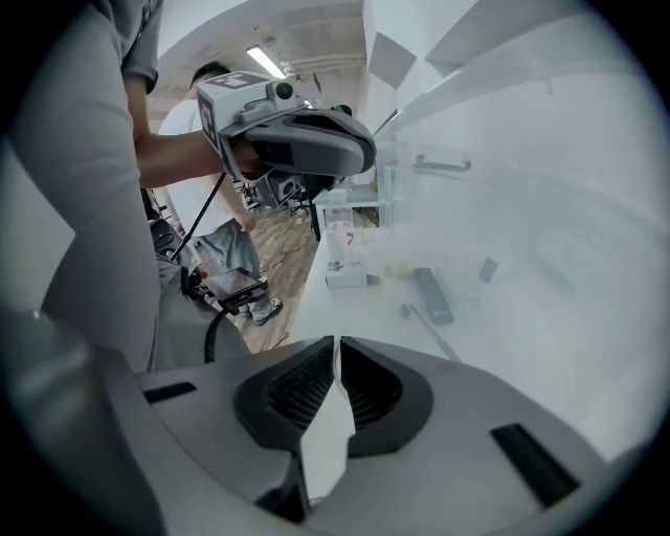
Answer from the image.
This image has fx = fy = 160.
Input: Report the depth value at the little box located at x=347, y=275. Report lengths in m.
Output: 0.332 m
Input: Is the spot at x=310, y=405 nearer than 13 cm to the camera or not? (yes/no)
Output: yes
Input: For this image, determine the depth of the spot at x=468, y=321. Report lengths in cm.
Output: 22.6 cm
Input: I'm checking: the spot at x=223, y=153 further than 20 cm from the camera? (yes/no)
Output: no
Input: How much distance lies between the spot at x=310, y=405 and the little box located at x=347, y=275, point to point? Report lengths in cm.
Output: 26.9 cm
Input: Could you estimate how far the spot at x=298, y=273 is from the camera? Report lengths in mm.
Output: 1629 mm
